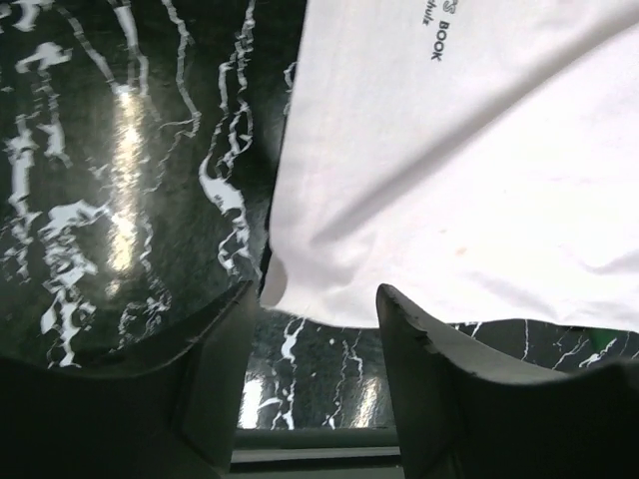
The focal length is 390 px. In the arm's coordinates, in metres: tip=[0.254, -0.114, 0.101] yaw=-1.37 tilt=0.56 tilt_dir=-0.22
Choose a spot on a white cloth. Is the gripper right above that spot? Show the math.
White cloth: pixel (460, 170)
Spot straight below the gripper: (279, 220)
Offset right in the image ≈ 0.116 m
Offset up in the image ≈ 0.028 m
Image right, in the arm's axes = (cos(yaw), sin(yaw)) = (cos(-1.37), sin(-1.37)) = (0.199, -0.980)
Image up, in the arm's axes = (-sin(yaw), cos(yaw)) = (0.980, 0.199)
Move = offset right × image right + offset up × image up = 0.116 × (0.199, -0.980) + 0.028 × (0.980, 0.199) = (0.051, -0.108) m
Target = tip + move = (0.254, -0.114) + (0.051, -0.108) = (0.305, -0.222) m
Length of the move = √(0.051² + (-0.108)²) = 0.119 m
Lined up (within 0.02 m)? 0.119 ≥ 0.02, so no
